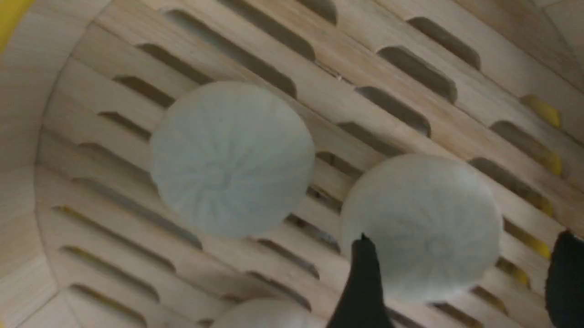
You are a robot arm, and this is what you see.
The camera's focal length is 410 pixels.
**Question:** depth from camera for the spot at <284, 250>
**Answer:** 15.3 centimetres

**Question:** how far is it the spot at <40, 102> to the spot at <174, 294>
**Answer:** 8.1 centimetres

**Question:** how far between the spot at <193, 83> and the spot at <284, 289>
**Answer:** 8.2 centimetres

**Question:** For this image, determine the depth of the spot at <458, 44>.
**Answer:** 13.4 centimetres

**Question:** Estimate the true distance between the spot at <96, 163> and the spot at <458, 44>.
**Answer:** 13.0 centimetres

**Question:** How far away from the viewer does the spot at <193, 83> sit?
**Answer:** 13.8 centimetres

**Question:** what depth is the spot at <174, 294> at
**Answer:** 15.7 centimetres

